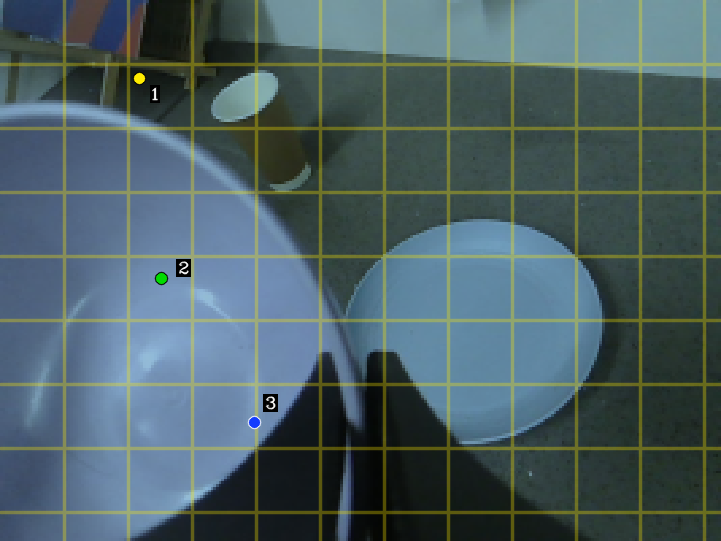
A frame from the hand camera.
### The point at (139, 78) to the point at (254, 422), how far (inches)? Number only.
44.5

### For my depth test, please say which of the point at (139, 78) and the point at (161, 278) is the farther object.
point at (139, 78)

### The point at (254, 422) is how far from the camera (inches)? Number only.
6.1

